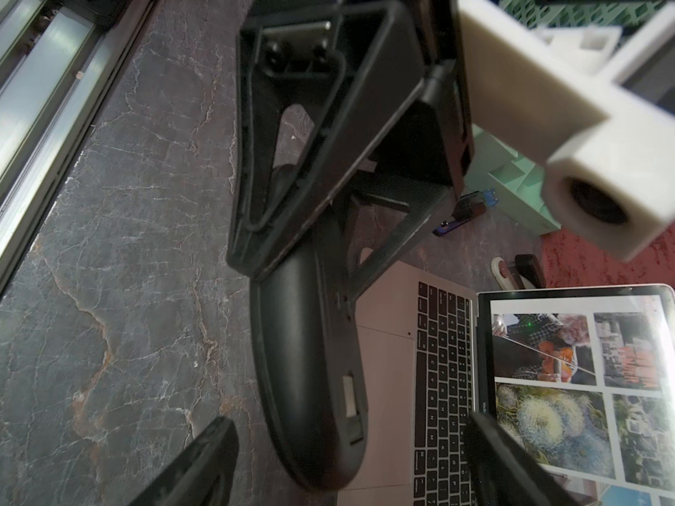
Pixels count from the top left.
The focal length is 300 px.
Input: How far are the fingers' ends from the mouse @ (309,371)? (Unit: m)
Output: Approximately 0.027 metres.
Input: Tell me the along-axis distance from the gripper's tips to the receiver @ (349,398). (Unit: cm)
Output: About 0.5 centimetres.
